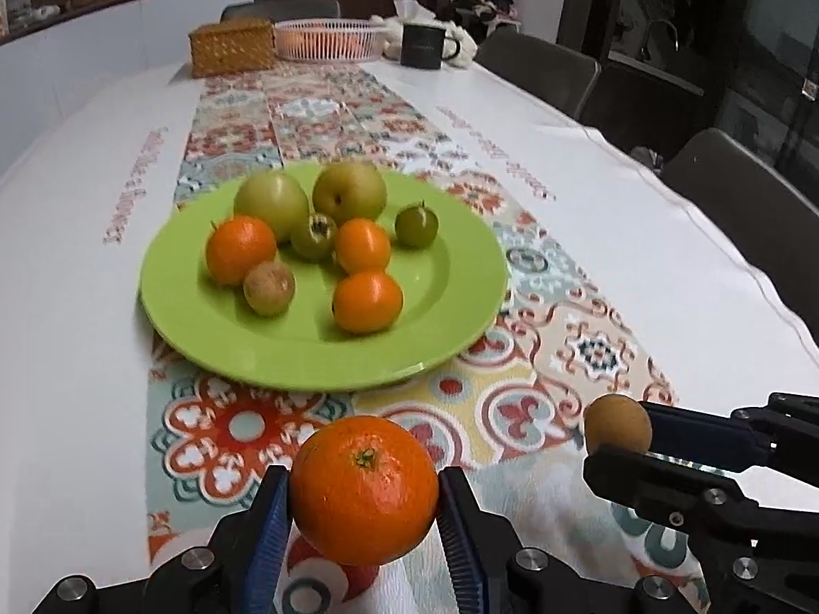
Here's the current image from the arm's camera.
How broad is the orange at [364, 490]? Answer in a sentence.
Width-wise, the orange at [364, 490] comes in at 38 millimetres.

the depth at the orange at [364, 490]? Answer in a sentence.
The z-distance from the camera to the orange at [364, 490] is 100 millimetres.

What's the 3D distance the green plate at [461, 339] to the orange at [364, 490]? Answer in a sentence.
Measured point to point, the green plate at [461, 339] and the orange at [364, 490] are 119 millimetres apart.

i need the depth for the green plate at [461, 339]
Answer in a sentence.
In camera coordinates, the green plate at [461, 339] has a depth of 202 millimetres.

